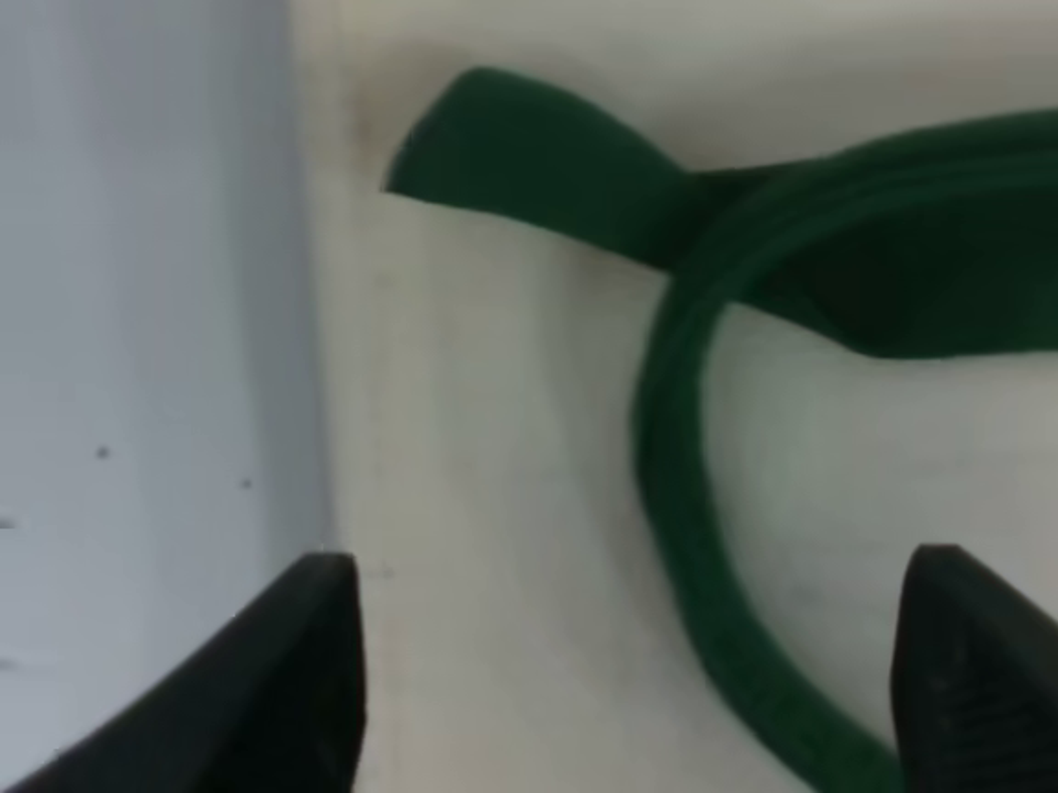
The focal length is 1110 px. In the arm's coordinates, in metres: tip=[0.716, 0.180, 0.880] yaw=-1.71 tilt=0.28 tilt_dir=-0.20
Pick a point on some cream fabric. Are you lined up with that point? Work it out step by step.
Cream fabric: pixel (498, 465)
Going straight down, the gripper lands at: (601, 423)
Error right in the image: about -0.024 m
Error up in the image: about -0.010 m
Image right, in the arm's axes = (cos(yaw), sin(yaw)) = (cos(-1.71), sin(-1.71)) = (-0.139, -0.990)
Image up, in the arm's axes = (-sin(yaw), cos(yaw)) = (0.990, -0.139)
Move = error right * image right + error up * image up = -0.024 * (-0.139, -0.990) + (-0.010) * (0.990, -0.139) = (-0.007, 0.025) m
Goal = tip + move = (0.716, 0.180) + (-0.007, 0.025) = (0.709, 0.205) m
Distance to move = sqrt((-0.007)^2 + 0.025^2) = 0.026 m
Lined up (within 0.02 m)? 0.026 >= 0.02, so no
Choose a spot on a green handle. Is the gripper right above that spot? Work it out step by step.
Green handle: pixel (673, 421)
Going straight down, the gripper lands at: (601, 423)
Error right in the image: about 0.015 m
Error up in the image: about 0.001 m
Image right, in the arm's axes = (cos(yaw), sin(yaw)) = (cos(-1.71), sin(-1.71)) = (-0.139, -0.990)
Image up, in the arm's axes = (-sin(yaw), cos(yaw)) = (0.990, -0.139)
Move = error right * image right + error up * image up = 0.015 * (-0.139, -0.990) + 0.001 * (0.990, -0.139) = (-0.001, -0.015) m
Goal = tip + move = (0.716, 0.180) + (-0.001, -0.015) = (0.715, 0.165) m
Distance to move = sqrt((-0.001)^2 + (-0.015)^2) = 0.015 m
Lined up (within 0.02 m)? 0.015 < 0.02, so yes
